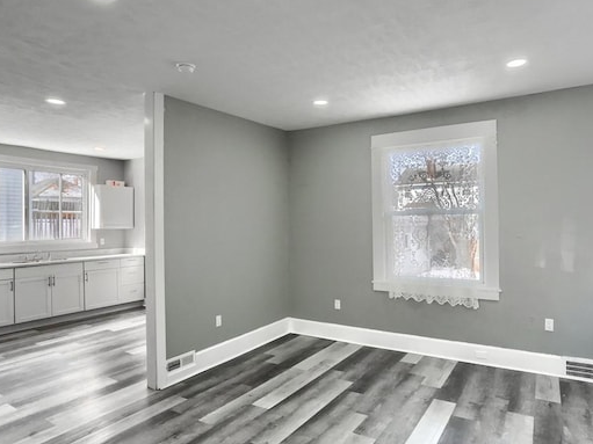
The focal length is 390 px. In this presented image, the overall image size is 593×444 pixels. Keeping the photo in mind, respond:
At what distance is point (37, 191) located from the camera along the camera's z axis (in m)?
6.22

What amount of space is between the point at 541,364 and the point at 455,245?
1301 mm

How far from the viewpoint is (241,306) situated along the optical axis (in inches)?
172

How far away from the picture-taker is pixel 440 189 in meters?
3.98

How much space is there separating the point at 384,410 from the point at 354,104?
274cm

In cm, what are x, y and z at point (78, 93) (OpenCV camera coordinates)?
(-188, -112, 350)

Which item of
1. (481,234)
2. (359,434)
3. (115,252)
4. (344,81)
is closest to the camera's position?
(359,434)

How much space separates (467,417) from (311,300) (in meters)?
2.44

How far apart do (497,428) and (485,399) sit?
438 mm

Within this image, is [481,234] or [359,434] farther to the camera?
[481,234]

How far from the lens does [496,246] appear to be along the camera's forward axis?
3685 millimetres

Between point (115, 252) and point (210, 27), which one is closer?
point (210, 27)

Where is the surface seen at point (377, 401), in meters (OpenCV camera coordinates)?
(0.64, 1.40, 3.06)

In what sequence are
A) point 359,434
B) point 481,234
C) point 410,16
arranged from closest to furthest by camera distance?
point 410,16
point 359,434
point 481,234

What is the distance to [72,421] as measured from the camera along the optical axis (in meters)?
2.93

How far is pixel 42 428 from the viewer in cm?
286

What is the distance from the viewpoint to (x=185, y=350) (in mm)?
3684

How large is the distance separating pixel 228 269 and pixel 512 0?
3.34 m

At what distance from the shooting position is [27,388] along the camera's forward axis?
356 centimetres

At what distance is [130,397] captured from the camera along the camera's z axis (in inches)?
130

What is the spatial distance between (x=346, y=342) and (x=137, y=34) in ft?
12.0

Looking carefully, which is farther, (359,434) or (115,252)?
(115,252)

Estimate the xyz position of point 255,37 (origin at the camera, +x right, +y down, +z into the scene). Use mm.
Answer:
(-246, -1133, 2419)
